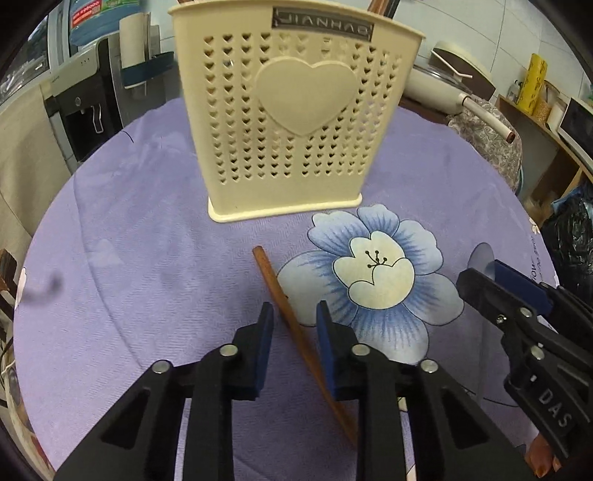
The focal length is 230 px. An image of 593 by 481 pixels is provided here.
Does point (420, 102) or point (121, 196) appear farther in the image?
point (420, 102)

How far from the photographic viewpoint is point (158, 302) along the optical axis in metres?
0.126

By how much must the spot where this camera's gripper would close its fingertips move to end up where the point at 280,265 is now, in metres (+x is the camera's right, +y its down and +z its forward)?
(-0.010, -0.024, 0.021)

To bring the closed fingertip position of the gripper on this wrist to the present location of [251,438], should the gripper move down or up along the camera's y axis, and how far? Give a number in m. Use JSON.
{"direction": "down", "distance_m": 0.066}

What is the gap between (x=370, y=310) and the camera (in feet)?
0.451

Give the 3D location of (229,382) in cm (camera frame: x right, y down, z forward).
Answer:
(-2.2, 4.5, 6.6)

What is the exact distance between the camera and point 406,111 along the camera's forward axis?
402mm

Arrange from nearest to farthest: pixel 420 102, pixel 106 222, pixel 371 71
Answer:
pixel 371 71, pixel 106 222, pixel 420 102

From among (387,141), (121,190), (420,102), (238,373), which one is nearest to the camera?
(238,373)

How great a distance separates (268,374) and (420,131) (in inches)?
16.71

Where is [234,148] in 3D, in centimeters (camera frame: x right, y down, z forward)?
(-3.7, -6.1, 12.4)

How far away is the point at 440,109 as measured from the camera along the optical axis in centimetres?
47.8

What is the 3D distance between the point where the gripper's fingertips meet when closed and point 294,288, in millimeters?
16

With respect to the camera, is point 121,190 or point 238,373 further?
point 121,190

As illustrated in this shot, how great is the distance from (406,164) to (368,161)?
0.416 ft

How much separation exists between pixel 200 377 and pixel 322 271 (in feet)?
0.349

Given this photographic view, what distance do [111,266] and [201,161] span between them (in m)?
0.109

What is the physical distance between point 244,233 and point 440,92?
2.157ft

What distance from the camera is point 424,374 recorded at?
6.1 centimetres

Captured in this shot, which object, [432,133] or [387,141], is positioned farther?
[432,133]

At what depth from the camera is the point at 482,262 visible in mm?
110

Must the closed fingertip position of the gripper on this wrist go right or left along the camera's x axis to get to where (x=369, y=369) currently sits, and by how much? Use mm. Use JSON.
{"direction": "right", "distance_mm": 25}

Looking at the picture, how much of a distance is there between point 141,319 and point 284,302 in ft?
0.314

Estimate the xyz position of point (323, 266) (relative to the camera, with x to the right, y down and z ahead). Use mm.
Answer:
(19, 12, 154)

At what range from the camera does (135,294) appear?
0.126 metres

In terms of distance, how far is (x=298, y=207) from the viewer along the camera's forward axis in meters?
0.179

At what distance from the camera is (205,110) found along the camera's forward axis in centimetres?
9.7
